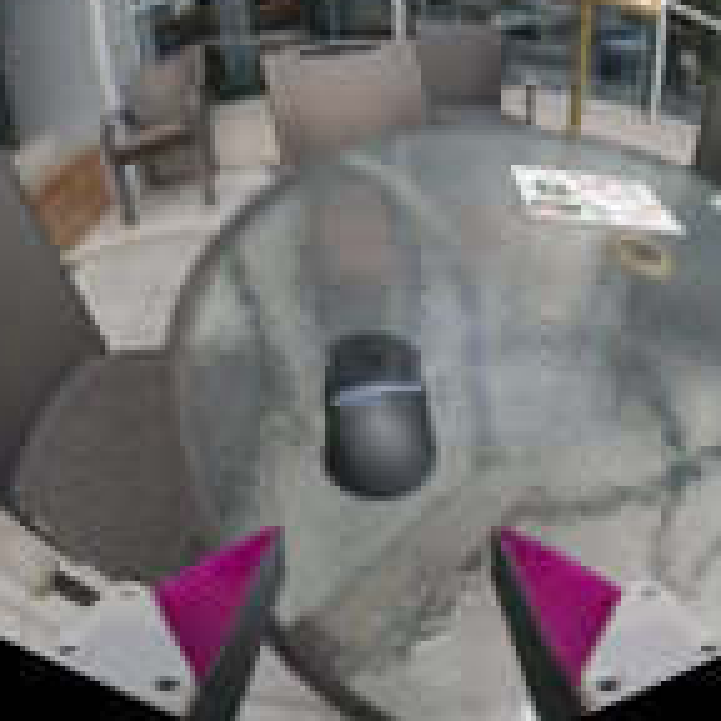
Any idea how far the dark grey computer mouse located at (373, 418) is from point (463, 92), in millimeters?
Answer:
2488 millimeters
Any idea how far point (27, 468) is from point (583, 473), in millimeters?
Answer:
952 millimeters
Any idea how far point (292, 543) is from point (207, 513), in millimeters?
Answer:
56 millimeters
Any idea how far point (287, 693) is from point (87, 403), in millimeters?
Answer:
828 millimeters
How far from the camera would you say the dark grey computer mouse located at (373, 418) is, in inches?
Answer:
9.1 inches
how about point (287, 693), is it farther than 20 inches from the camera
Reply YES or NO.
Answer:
YES
